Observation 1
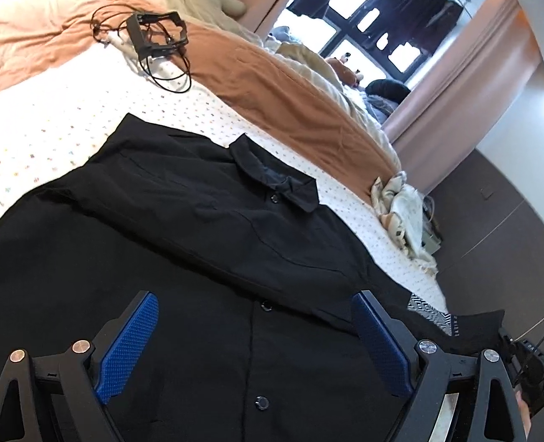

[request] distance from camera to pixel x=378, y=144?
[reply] About 79.8 centimetres
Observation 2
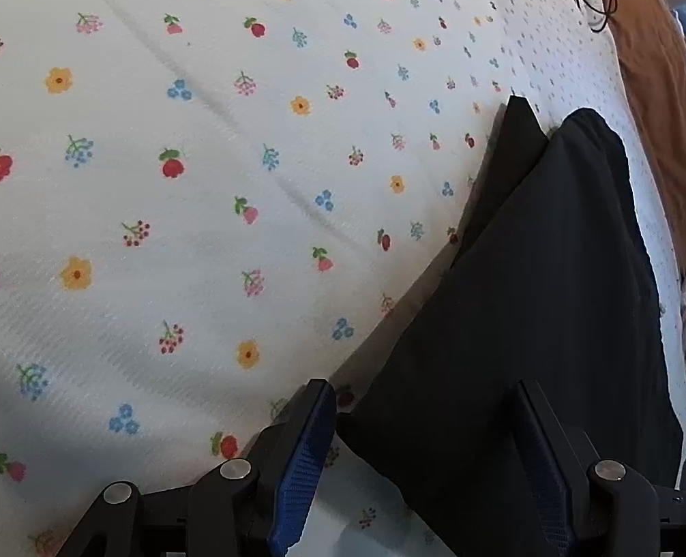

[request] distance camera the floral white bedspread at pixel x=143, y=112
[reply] About 9.1 centimetres
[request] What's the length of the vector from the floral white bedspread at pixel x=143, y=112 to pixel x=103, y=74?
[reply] About 1.6 centimetres
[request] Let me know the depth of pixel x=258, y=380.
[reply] About 10.6 centimetres
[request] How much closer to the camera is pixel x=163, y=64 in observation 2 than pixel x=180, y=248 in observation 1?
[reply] 12.2 centimetres
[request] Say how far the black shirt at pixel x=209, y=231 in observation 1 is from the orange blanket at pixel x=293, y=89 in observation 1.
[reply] About 53.0 centimetres
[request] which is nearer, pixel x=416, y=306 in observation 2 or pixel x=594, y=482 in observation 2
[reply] Pixel x=594, y=482 in observation 2
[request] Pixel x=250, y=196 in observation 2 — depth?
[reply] About 11.1 centimetres
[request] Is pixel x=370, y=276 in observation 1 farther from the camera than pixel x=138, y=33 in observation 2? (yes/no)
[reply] Yes
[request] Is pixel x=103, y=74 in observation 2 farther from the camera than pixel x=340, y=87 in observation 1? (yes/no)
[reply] No
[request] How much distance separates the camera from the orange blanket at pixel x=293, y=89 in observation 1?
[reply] About 61.6 centimetres
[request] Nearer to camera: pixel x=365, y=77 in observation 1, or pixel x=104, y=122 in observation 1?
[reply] Pixel x=104, y=122 in observation 1
